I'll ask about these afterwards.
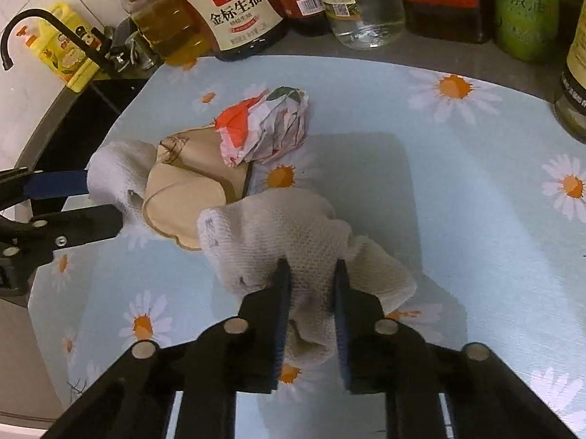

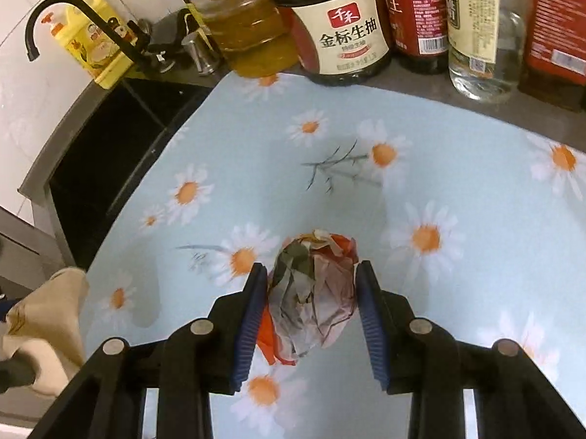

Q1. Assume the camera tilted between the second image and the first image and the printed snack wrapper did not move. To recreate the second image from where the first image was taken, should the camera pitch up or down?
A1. up

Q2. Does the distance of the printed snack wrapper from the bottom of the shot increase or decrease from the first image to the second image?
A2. decrease

